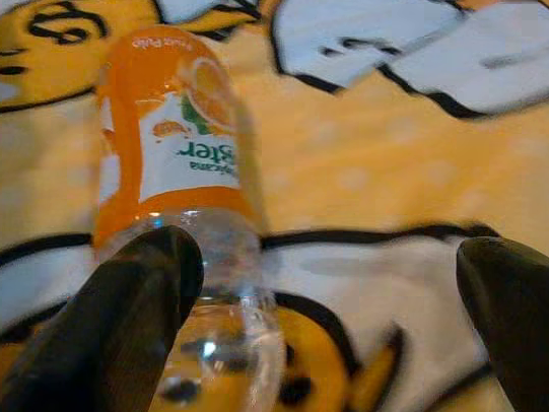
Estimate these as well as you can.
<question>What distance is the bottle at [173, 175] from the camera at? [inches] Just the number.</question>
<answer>5.4</answer>
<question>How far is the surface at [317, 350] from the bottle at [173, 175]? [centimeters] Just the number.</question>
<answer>7.3</answer>
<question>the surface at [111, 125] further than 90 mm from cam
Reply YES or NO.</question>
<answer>YES</answer>
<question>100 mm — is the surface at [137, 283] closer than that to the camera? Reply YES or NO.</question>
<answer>YES</answer>
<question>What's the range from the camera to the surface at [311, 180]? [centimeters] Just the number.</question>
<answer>17.1</answer>
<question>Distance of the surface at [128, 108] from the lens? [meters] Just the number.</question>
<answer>0.152</answer>
